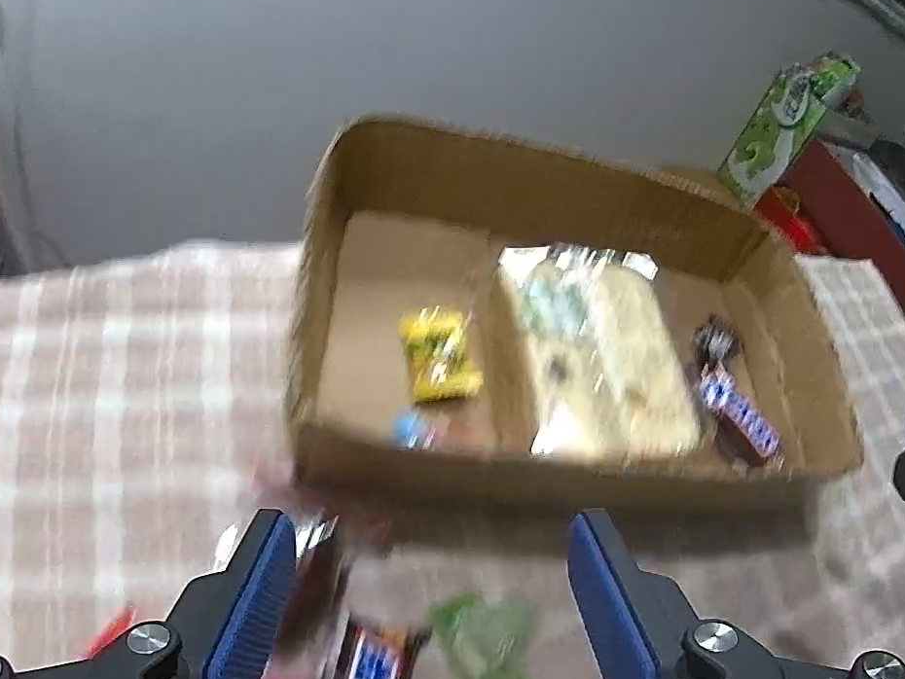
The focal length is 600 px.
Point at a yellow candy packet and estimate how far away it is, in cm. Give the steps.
Location: (441, 367)
Endpoints: (406, 360), (466, 349)
Span in pixels = √((466 − 406)² + (360 − 349)²) = 61 px
Real span ≈ 2.6 cm
Depth = focal length × real span ÷ span in pixels = 600 × 2.6 ÷ 61 = 25.6 cm
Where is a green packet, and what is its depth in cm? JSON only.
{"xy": [484, 639], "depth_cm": 20.7}
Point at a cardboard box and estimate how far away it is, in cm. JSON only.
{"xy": [414, 209], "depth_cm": 31.0}
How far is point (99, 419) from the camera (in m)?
0.222
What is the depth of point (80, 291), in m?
0.248
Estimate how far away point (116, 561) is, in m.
0.194
